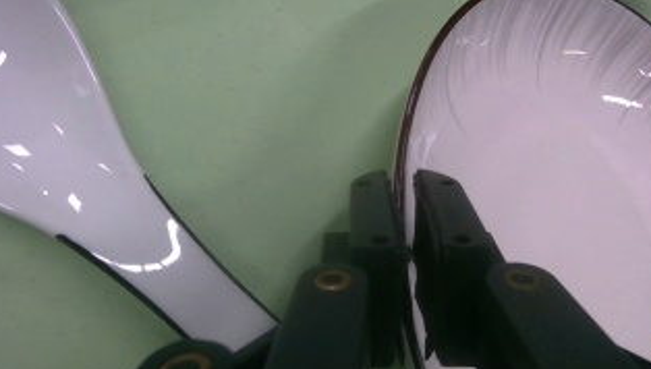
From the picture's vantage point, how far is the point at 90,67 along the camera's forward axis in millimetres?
94

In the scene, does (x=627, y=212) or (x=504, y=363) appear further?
(x=627, y=212)

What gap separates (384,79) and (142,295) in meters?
0.091

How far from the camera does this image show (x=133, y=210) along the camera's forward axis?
91 millimetres

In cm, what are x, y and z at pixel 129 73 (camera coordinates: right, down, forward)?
(-4.5, -2.6, 10.7)

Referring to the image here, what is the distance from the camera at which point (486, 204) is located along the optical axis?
12.6 centimetres

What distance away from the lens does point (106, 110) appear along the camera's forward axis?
0.094m

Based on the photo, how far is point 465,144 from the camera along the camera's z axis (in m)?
0.128

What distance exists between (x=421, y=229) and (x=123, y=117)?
0.070m

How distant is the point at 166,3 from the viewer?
0.115m

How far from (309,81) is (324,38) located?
1.6 cm

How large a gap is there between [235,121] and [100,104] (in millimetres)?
31

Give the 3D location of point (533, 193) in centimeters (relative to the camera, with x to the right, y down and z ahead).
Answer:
(6.8, 0.3, 14.2)

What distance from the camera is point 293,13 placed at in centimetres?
13.0

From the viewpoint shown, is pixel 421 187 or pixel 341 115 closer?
pixel 421 187

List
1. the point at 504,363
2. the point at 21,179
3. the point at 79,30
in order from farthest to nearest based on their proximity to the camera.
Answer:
the point at 79,30
the point at 21,179
the point at 504,363

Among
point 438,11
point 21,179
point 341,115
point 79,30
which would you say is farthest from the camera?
point 438,11

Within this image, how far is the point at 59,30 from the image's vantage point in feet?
0.301

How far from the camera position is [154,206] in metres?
0.093

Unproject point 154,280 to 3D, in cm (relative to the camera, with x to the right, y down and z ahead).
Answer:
(-3.3, 1.9, 8.9)

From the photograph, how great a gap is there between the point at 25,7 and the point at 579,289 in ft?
0.534

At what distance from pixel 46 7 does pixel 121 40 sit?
1.8 centimetres

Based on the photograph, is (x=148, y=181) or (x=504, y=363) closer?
(x=504, y=363)
